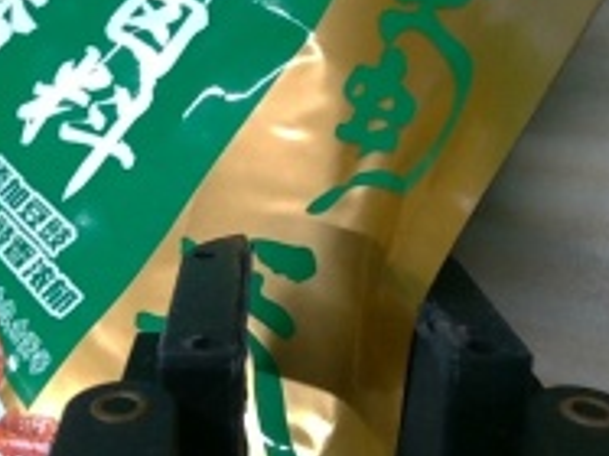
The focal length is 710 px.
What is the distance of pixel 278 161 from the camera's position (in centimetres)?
10.8

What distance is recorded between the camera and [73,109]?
130 millimetres

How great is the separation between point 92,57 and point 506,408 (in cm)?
9.9

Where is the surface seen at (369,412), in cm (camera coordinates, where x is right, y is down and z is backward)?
(0.8, 2.2, -8.5)

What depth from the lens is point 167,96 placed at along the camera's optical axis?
0.121 metres

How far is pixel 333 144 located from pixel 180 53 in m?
0.035

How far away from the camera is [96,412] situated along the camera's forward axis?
6.5 cm

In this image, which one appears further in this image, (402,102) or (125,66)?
(125,66)

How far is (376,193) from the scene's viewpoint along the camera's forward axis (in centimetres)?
9.0

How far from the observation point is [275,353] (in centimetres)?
9.2

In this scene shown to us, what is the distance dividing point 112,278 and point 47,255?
0.016 meters

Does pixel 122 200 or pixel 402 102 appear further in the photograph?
pixel 122 200

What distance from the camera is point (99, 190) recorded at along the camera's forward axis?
12.5cm

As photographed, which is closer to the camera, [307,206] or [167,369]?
[167,369]

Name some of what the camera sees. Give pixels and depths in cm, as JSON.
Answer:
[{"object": "packet", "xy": [109, 96], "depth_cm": 12.7}]

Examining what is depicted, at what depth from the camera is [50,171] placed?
0.130 metres

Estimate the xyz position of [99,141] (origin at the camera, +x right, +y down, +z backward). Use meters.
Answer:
(-0.037, -0.016, -0.126)

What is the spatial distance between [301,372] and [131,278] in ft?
0.141
